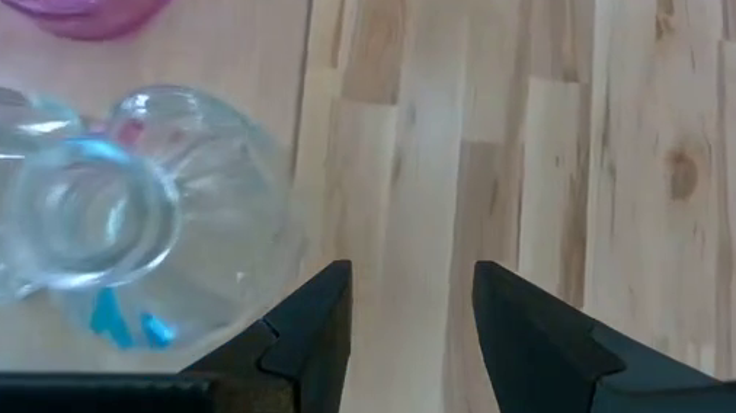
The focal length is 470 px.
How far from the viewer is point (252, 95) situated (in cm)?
16.6

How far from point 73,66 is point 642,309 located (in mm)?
335

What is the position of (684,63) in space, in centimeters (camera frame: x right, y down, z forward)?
(22.3, -10.1, 32.3)

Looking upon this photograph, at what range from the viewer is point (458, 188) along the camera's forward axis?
0.311 m

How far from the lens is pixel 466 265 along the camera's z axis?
0.999 feet

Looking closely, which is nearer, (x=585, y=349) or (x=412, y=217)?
(x=585, y=349)

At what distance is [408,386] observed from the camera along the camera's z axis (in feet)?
0.968

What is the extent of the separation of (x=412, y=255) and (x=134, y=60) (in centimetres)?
19.6

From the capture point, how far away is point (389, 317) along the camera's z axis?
30.0cm

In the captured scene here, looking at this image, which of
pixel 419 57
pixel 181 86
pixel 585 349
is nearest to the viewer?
pixel 585 349

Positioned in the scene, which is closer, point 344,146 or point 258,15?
point 258,15

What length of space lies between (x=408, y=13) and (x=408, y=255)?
0.167 m

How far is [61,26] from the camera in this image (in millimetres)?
161

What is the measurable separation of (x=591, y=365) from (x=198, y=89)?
0.493 ft

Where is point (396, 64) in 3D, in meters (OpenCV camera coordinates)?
(0.020, -0.097, 0.320)

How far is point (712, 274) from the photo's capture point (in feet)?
1.002

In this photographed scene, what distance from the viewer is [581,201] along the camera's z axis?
0.311m

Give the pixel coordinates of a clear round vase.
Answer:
[149,220]
